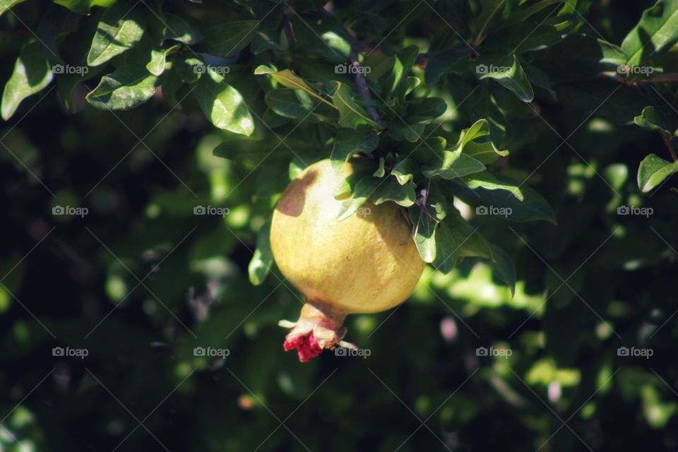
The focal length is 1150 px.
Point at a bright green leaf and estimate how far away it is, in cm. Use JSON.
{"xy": [123, 89], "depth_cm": 57.8}
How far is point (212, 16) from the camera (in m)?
0.667
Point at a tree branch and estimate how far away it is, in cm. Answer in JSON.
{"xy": [364, 87], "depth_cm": 61.2}
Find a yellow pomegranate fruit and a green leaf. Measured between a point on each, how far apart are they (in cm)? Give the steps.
Yellow pomegranate fruit: at (338, 258), depth ≈ 57.4 cm
Green leaf: at (508, 203), depth ≈ 62.3 cm
Gap in the image plane ≈ 9.6 cm
Depth gap = 62.3 − 57.4 = 4.9 cm
Distance = √(gap in the image plane² + depth gap²) = √(9.6² + 4.9²) = 10.8 cm
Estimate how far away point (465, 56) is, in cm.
63.0
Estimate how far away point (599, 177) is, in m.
0.749
